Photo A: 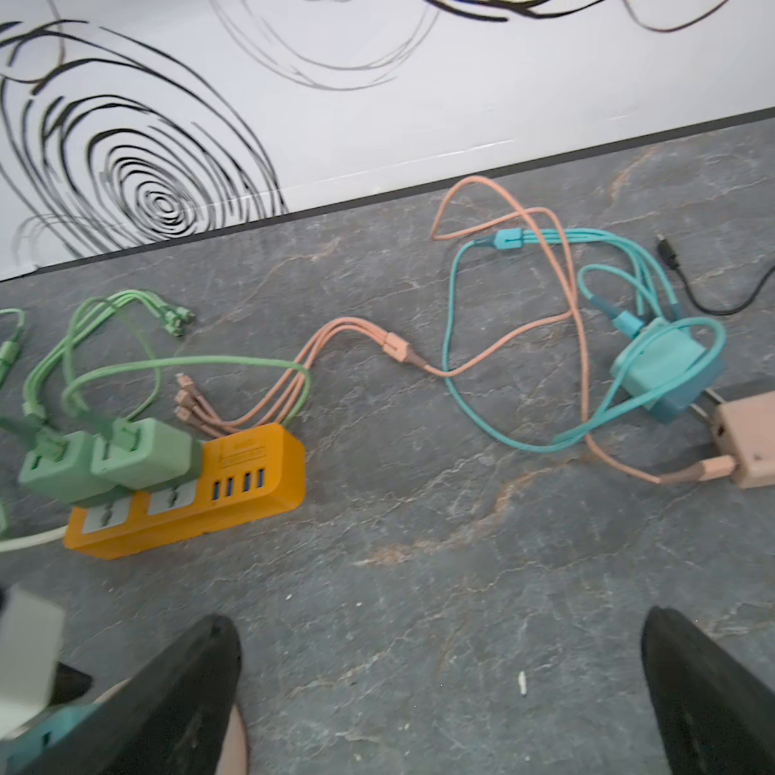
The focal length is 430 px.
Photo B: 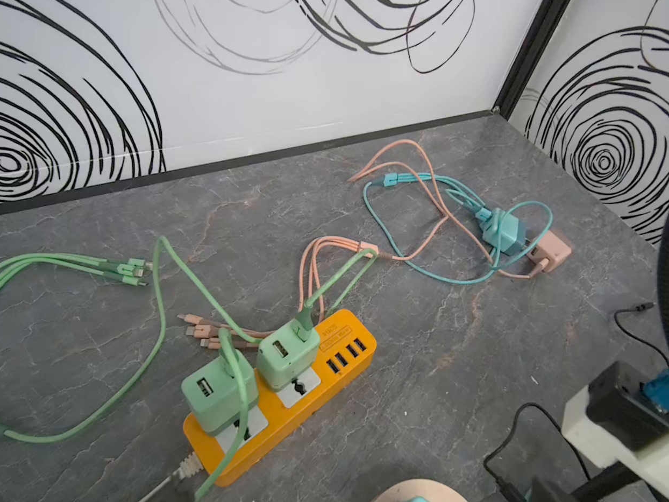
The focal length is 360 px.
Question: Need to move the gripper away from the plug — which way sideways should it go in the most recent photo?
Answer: Right.

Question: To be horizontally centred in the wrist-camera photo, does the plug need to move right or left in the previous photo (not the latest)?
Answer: Left.

